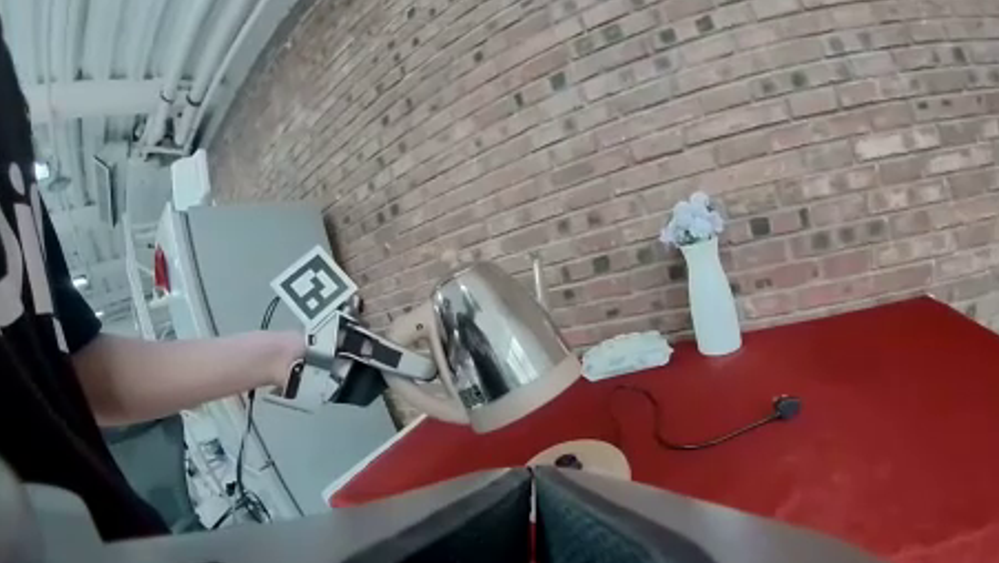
Query: Checking: how far is the kettle from my camera right now?
(A) 54.5 cm (B) 34.9 cm
Result: (B) 34.9 cm
Query: Could you tell me whether the kettle would fit into a gap 50 cm wide?
(A) No (B) Yes
Result: (B) Yes
Query: Would you say the beige handle or the white vase is farther from the camera?
(A) the white vase (B) the beige handle
Result: (A) the white vase
